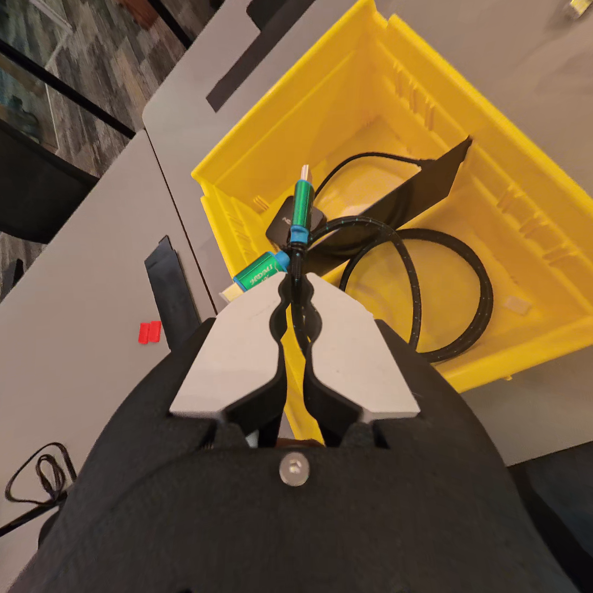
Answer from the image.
- Which is nearest the camera out of the spot at pixel <320, 527> and the spot at pixel <111, 20>? Format: JSON
- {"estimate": "spot at pixel <320, 527>"}
- Which is nearest the camera out of the spot at pixel <362, 145> and the spot at pixel <311, 360>? Format: JSON
- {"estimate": "spot at pixel <311, 360>"}
- Which is nearest the camera out of the spot at pixel <533, 391> and the spot at pixel <260, 275>? Format: JSON
- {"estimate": "spot at pixel <260, 275>"}
- Determine the distance from the spot at pixel <533, 391> to the spot at pixel <311, 360>. (in millimetres) Format: JSON
- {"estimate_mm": 233}
- Range to the spot at pixel <291, 472>, in millimetres? Format: JSON
- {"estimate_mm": 51}
